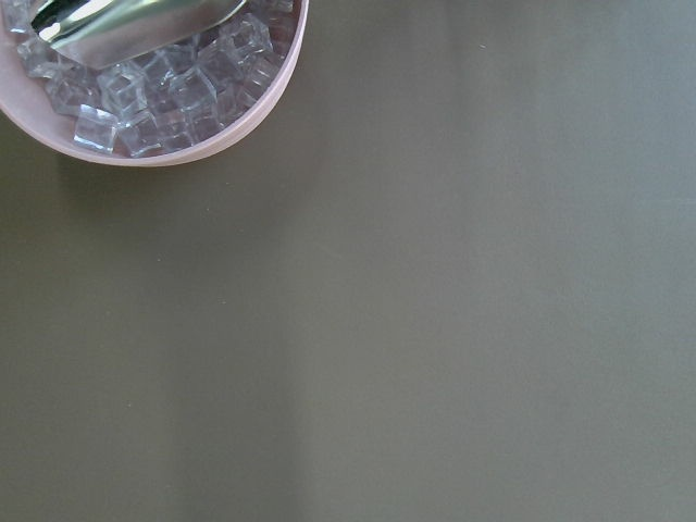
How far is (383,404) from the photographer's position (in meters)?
0.36

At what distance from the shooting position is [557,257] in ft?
1.19

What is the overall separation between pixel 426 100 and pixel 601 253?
0.554 feet

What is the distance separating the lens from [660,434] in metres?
0.36

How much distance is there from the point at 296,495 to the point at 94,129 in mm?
282

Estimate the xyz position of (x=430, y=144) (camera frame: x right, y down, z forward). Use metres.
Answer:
(0.059, -0.085, 0.369)

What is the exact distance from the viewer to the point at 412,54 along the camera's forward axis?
373mm

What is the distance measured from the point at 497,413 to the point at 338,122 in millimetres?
241

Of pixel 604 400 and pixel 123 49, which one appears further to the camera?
pixel 604 400

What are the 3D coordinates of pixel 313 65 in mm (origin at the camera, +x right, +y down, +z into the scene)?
(-27, -144, 374)

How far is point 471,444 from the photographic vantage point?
359mm

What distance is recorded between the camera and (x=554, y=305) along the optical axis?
0.36 meters

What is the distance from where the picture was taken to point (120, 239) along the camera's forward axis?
1.221ft

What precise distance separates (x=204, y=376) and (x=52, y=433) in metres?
0.12

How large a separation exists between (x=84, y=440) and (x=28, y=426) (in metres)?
0.04

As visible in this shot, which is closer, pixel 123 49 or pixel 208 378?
pixel 123 49

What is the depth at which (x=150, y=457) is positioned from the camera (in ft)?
1.20

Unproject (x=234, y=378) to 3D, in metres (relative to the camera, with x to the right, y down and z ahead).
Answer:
(-0.084, 0.087, 0.366)

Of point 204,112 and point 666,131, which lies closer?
point 204,112

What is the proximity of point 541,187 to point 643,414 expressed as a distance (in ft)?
0.58

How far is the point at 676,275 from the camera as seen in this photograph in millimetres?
361
